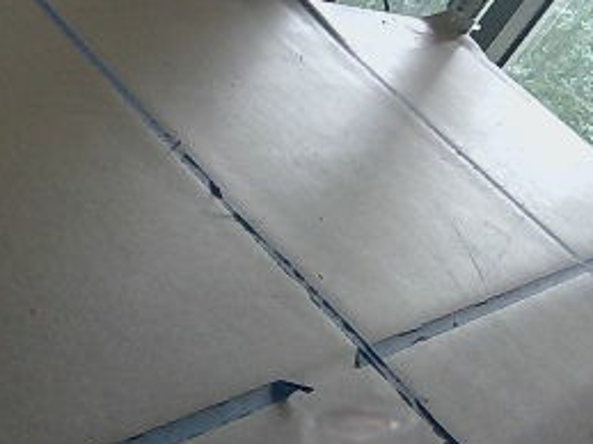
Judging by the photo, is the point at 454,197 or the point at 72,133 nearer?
the point at 72,133

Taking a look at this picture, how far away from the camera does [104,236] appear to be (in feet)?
1.749

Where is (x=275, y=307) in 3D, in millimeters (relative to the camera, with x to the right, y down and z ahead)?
(-11, 45, 574)

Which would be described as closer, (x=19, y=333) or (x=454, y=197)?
(x=19, y=333)

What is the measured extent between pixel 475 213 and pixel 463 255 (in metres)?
0.091

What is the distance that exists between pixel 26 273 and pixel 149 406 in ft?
0.270

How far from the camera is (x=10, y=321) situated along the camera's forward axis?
17.40 inches

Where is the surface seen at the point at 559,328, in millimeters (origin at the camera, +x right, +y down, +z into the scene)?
(192, 77, 787)

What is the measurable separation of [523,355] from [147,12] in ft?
1.230

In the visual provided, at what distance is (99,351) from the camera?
18.16 inches

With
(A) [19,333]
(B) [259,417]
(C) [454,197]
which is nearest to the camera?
(A) [19,333]

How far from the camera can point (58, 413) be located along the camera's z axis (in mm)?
417

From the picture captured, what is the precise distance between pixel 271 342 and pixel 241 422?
71 millimetres

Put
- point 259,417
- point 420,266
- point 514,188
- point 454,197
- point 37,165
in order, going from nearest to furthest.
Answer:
1. point 259,417
2. point 37,165
3. point 420,266
4. point 454,197
5. point 514,188

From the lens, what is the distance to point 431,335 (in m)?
0.656

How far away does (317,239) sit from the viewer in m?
0.671

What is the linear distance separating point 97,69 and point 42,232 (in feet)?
0.663

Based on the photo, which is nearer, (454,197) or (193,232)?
(193,232)

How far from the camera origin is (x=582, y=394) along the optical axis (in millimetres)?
716

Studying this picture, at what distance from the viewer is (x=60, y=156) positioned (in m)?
0.567

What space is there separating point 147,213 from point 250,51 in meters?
0.337

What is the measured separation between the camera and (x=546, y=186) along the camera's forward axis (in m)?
1.066

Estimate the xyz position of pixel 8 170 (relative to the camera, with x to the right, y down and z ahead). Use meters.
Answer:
(-0.143, -0.026, 0.528)
